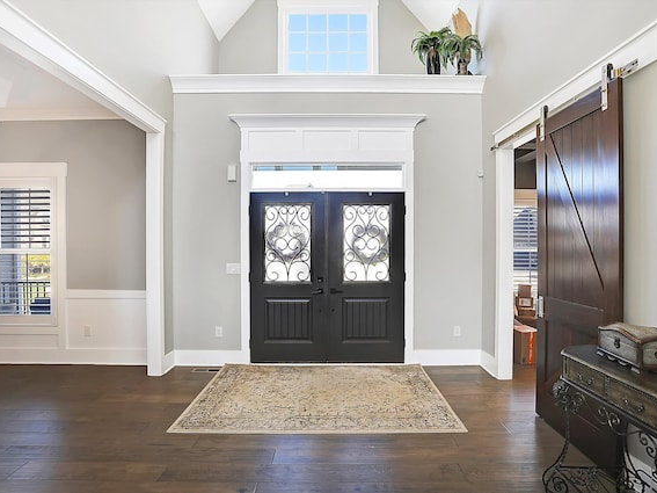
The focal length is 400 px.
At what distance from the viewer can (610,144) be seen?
8.00 feet

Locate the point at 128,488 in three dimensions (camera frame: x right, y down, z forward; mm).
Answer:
(-1153, 1392, 2313)

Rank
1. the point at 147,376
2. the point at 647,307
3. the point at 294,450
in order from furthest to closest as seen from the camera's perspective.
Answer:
1. the point at 147,376
2. the point at 294,450
3. the point at 647,307

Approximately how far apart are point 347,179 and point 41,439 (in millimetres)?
3606

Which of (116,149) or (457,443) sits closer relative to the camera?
(457,443)

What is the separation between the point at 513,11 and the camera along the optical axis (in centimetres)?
382

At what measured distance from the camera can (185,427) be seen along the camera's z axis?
3.06 m

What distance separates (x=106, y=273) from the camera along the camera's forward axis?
468 cm

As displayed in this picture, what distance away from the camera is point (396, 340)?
4648mm

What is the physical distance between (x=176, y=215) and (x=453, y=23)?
401 centimetres

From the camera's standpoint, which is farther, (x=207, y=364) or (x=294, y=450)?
(x=207, y=364)

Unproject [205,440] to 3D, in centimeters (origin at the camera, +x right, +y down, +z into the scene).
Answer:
(-88, 138, 287)

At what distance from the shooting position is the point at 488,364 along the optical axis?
4.37 m

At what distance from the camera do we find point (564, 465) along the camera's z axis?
2.53 meters

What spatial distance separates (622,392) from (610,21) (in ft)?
7.29

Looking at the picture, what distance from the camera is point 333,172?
4.66m

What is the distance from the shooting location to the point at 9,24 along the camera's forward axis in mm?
2152

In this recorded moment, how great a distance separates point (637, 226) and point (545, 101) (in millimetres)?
1426

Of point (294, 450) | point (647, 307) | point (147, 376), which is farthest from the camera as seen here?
point (147, 376)

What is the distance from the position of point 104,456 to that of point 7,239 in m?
3.37

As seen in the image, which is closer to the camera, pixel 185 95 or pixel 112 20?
pixel 112 20

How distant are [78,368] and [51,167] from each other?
2.32 m

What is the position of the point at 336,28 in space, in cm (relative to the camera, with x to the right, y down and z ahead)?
(11, -305, 563)
